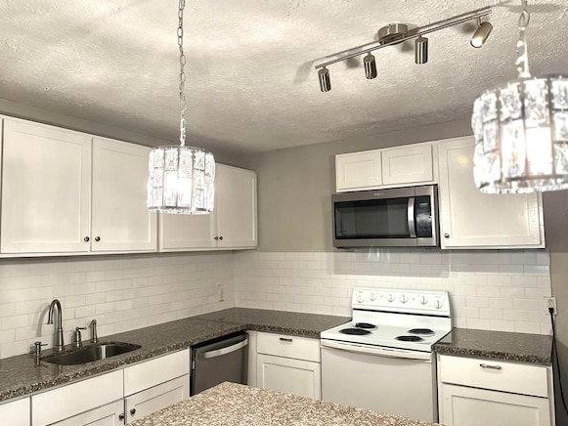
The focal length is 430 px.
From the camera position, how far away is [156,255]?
345 cm

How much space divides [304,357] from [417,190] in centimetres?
143

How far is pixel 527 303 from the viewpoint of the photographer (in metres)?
2.88

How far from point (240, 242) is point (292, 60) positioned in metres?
2.15

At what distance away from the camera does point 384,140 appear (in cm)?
347

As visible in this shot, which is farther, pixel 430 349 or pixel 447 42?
pixel 430 349

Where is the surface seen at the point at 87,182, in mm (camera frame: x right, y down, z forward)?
(-1189, -186, 2597)

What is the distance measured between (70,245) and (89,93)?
0.88 m

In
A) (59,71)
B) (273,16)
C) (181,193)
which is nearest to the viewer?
(181,193)

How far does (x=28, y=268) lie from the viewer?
2570 mm

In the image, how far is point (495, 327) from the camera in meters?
2.98

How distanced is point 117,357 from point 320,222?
1.97m

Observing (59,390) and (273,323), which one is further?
(273,323)

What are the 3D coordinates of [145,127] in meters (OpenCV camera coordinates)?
(-1.01, -0.62, 3.12)

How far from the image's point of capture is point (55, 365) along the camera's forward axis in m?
2.30

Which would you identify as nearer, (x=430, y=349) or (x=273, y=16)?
(x=273, y=16)

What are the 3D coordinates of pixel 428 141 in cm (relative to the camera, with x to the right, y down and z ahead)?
(107, -53, 323)

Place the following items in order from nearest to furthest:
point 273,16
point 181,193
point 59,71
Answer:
point 181,193 → point 273,16 → point 59,71

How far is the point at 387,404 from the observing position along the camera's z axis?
2.71m

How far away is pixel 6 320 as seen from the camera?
8.03 ft

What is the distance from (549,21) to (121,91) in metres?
2.04

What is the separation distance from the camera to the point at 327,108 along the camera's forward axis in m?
2.77

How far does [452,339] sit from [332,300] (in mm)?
1122
